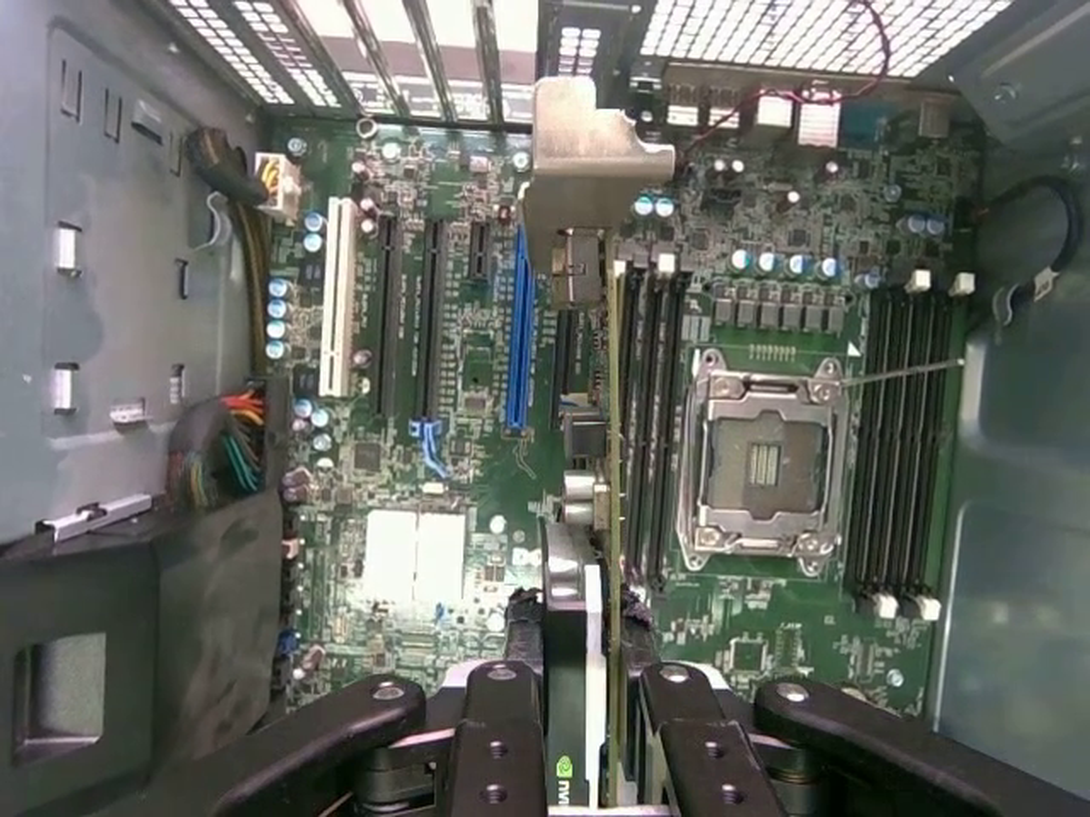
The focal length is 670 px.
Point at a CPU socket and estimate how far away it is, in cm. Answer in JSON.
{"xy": [765, 457], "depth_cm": 31.0}
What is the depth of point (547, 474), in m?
0.31
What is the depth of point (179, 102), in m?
0.23
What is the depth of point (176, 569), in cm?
20.3
